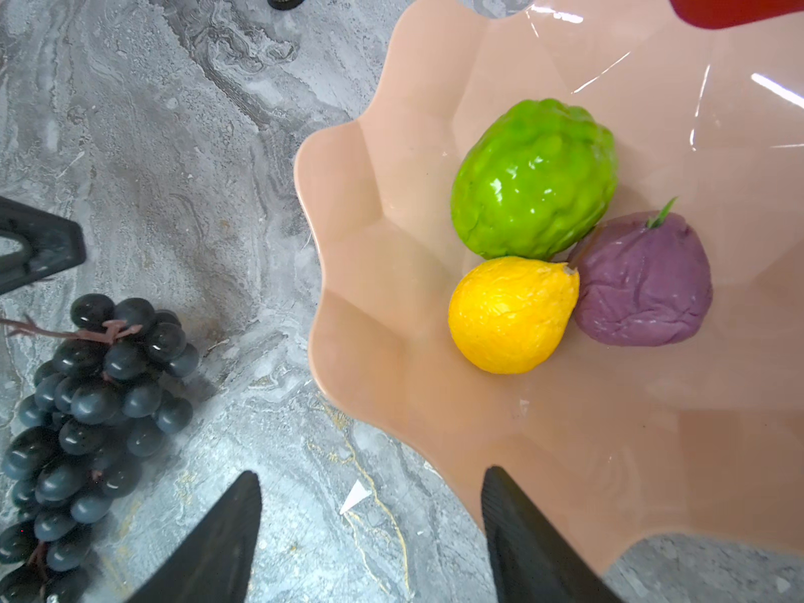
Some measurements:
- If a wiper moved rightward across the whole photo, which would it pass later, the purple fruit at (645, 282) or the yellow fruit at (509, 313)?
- the purple fruit
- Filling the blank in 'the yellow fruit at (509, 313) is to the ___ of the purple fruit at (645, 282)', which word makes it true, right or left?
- left
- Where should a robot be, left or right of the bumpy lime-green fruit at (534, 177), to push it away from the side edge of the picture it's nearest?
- right
